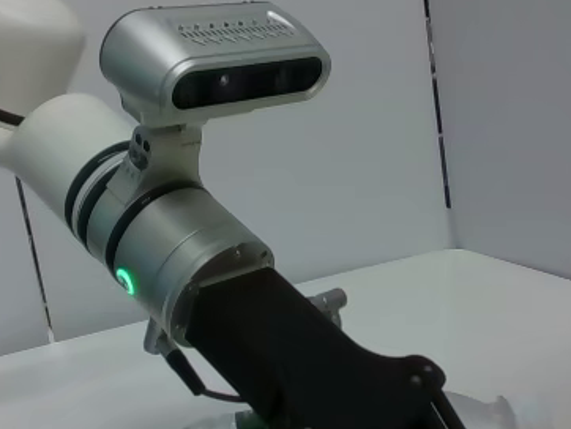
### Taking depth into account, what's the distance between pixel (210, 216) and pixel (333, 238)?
around 51.9 centimeters

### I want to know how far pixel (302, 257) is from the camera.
around 92.8 centimeters

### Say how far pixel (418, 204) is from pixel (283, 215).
around 14.1 centimeters

